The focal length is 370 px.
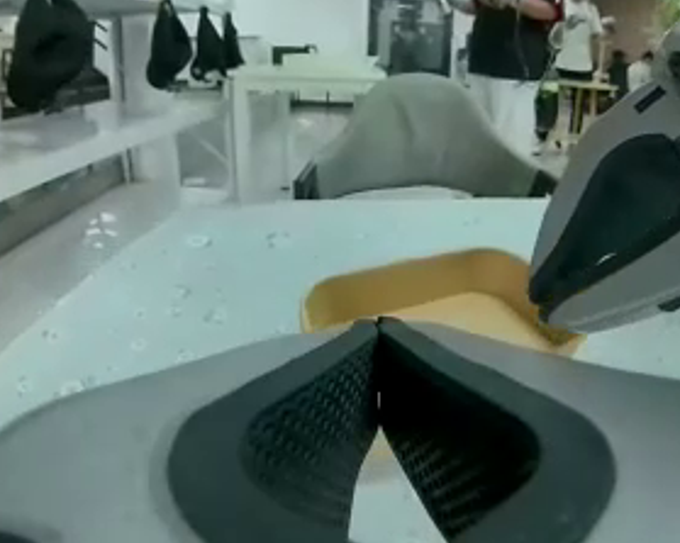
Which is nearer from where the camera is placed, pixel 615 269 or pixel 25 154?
pixel 615 269

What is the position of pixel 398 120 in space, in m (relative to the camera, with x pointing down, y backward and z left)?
(-0.343, -0.791, -0.136)

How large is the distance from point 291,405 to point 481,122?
0.837 meters

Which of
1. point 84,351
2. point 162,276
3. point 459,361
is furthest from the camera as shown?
point 162,276

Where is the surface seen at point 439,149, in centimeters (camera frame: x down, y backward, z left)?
(-28.0, -82.0, -23.9)

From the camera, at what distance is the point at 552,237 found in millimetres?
165

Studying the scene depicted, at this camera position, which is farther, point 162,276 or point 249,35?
point 249,35

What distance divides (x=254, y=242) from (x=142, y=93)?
154.8cm

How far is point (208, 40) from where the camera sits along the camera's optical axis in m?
1.057

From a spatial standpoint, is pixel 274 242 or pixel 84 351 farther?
pixel 274 242

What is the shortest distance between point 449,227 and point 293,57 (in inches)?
47.44

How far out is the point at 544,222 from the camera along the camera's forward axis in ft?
0.561

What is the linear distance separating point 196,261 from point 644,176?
34.4 centimetres

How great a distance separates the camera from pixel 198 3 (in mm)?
994

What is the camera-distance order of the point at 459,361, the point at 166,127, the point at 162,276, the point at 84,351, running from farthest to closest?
the point at 166,127 → the point at 162,276 → the point at 84,351 → the point at 459,361

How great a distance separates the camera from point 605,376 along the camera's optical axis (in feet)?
0.227

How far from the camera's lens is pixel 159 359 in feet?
0.793

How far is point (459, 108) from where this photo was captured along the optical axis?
0.773 metres

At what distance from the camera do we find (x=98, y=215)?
1378mm

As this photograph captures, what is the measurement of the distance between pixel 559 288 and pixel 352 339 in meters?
0.107

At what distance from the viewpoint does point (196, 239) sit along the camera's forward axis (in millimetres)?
370

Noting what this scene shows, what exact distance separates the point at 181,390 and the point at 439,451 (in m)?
0.059

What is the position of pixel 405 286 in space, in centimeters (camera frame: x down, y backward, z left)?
(1.1, -27.1, -4.7)
